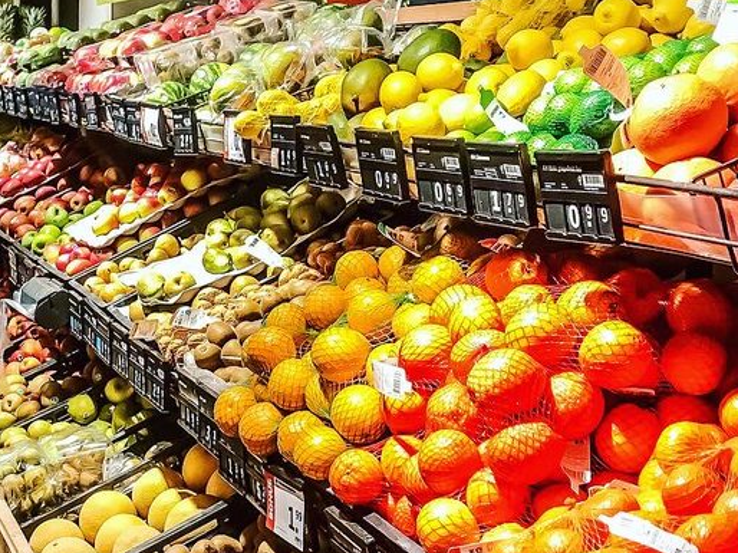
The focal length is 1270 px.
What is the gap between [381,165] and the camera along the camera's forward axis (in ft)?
7.30

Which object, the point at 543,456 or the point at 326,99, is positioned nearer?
the point at 543,456

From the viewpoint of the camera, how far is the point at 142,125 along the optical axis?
3708mm

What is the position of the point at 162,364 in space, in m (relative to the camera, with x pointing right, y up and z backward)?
(-0.48, -0.20, -2.90)

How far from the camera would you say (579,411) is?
177 centimetres

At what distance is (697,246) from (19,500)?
2.42 metres

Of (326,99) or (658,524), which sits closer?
(658,524)

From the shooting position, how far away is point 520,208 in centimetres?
180

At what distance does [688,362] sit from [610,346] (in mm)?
99

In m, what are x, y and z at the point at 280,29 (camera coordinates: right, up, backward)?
(-0.29, 0.82, -4.19)

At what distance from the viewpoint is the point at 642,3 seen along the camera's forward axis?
238 centimetres

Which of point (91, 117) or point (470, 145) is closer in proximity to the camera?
point (470, 145)

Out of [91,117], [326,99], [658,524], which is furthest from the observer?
[91,117]

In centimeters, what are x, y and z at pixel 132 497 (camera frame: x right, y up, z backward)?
(-62, -58, -331)

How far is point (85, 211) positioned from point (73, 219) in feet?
0.17

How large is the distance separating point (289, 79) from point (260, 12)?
1250mm

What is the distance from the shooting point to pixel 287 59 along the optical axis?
3.32 metres

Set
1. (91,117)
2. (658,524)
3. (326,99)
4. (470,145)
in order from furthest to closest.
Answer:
(91,117)
(326,99)
(470,145)
(658,524)

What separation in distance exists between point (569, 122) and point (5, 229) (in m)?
3.73

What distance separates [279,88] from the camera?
124 inches

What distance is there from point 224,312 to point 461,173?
1.21m

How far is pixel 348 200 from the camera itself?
3.35m

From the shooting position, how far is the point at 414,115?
232 centimetres
